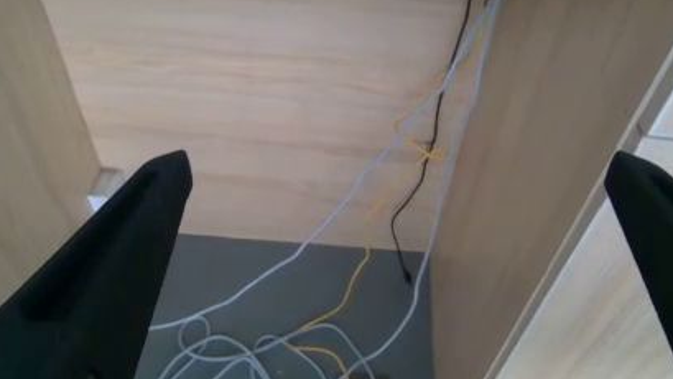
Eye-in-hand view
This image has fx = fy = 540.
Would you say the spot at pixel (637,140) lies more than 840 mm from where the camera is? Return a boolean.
False
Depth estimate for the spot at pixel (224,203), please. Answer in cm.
Roughly 109.8 cm.
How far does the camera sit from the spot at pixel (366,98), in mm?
It's roughly 870 mm from the lens.
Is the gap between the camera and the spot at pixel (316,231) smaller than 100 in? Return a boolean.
True
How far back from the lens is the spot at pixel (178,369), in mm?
1002 mm, roughly.
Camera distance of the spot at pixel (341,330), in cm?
Roughly 105.7 cm.
